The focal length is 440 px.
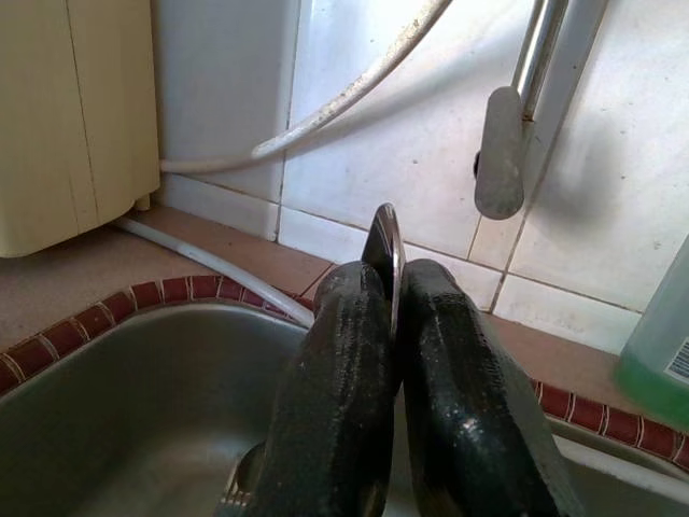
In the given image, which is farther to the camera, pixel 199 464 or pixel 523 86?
pixel 199 464

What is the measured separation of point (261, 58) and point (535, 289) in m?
0.280

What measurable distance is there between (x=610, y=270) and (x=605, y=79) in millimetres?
131

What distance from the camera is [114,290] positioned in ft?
0.963

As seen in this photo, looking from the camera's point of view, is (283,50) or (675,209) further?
(283,50)

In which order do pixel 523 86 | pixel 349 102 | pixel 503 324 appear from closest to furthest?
pixel 523 86
pixel 349 102
pixel 503 324

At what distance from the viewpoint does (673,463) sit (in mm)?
248

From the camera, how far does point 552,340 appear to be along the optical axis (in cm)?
32.8

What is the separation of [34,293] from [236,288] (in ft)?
0.418

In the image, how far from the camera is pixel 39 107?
257mm

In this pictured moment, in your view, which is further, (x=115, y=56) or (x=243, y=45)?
(x=243, y=45)

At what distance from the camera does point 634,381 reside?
0.905 ft

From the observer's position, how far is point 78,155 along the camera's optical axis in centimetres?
29.0

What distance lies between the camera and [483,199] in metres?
0.248

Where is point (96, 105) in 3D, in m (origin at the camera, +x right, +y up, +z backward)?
(-0.170, 0.102, -0.294)

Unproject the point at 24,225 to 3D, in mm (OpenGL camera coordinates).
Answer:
(-200, 17, -268)

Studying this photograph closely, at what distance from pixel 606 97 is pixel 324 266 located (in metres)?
0.237

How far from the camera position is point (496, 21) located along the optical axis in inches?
10.69

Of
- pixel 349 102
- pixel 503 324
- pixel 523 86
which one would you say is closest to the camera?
pixel 523 86

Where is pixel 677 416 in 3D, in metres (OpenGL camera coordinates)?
(0.209, -0.102, -0.265)

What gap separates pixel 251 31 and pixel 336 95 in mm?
84

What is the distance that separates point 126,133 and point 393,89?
20.6cm

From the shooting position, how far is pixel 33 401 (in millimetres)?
235
